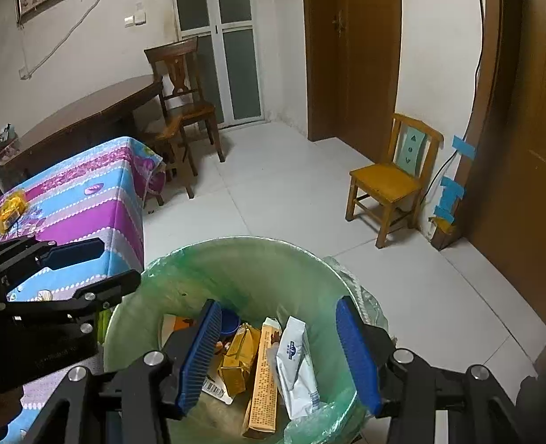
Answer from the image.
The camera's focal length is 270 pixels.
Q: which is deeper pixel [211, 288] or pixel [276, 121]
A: pixel [276, 121]
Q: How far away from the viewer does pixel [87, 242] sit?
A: 17.6 centimeters
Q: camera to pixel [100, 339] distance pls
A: 19.8 centimeters
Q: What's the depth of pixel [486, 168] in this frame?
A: 84.0 centimeters
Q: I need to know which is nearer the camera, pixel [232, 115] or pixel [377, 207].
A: pixel [377, 207]
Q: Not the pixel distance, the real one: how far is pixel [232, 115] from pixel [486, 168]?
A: 204.2 centimeters
